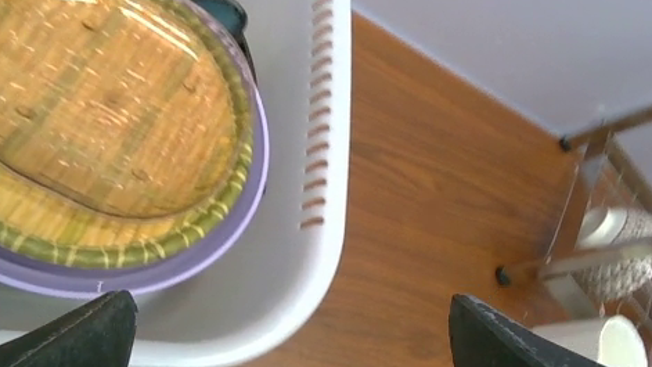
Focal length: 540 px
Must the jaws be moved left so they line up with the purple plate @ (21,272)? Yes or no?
Yes
